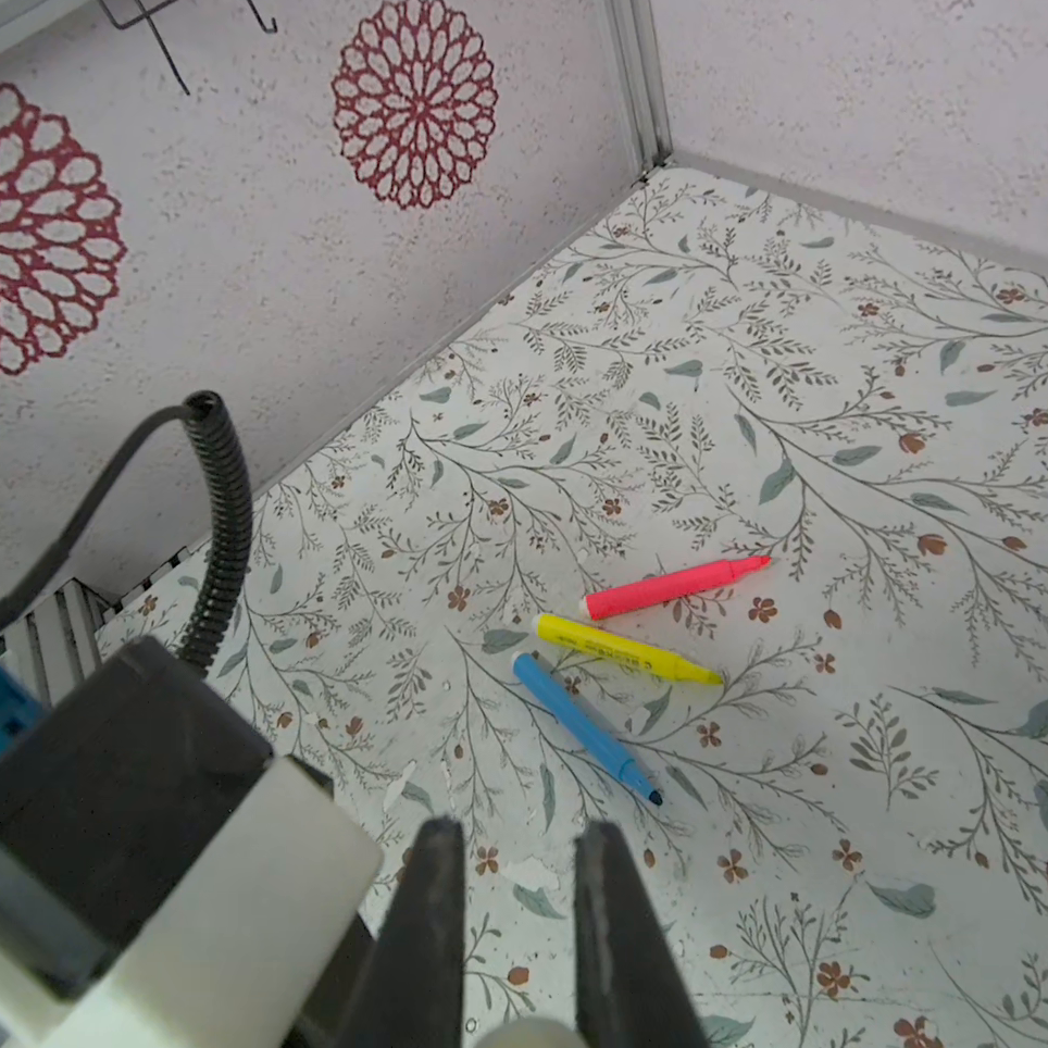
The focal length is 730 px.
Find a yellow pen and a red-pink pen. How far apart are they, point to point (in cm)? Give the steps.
Yellow pen: at (554, 632), depth ≈ 46.7 cm
Red-pink pen: at (707, 577), depth ≈ 45.8 cm
Gap in the image plane ≈ 10.1 cm
Depth gap = 46.7 - 45.8 = 0.9 cm
Total distance = sqrt(gap in the image plane^2 + depth gap^2) = sqrt(10.1^2 + 0.9^2) = 10.1 cm
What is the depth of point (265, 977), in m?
0.085
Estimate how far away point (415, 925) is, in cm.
7.0
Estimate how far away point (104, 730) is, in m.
0.089
